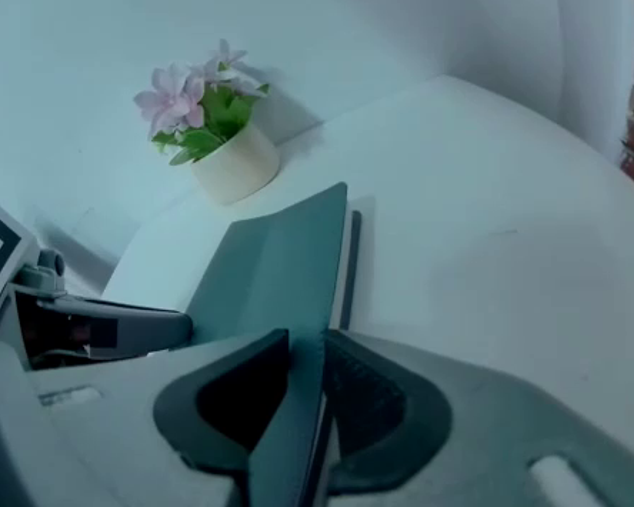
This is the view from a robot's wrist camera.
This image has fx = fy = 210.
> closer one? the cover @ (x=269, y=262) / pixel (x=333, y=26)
the cover @ (x=269, y=262)
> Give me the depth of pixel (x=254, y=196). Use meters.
0.282 m
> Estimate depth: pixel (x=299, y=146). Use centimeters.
31.5 cm
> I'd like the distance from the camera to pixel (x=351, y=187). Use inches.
8.0 in
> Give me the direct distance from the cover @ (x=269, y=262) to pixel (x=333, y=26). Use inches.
13.5 in
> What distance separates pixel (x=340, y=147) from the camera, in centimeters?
25.7 cm
